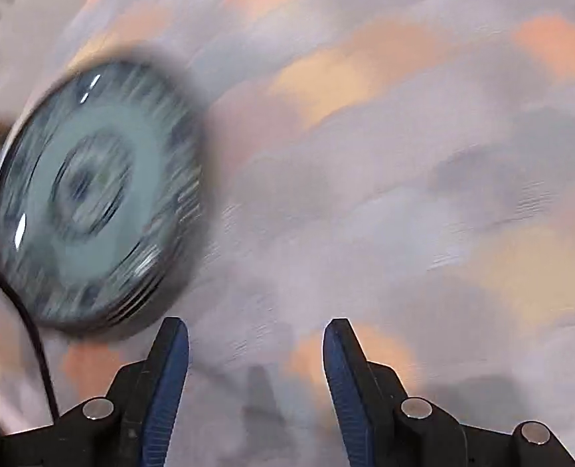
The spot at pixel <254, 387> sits eighteen centimetres from the camera.
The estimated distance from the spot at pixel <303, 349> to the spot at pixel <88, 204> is fifteen centimetres.
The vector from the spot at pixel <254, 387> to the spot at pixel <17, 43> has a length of forty-six centimetres.
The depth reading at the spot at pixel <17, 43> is thirty-seven centimetres.
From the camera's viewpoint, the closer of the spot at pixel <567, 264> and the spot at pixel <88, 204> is the spot at pixel <567, 264>.
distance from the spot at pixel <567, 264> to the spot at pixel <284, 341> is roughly fourteen centimetres
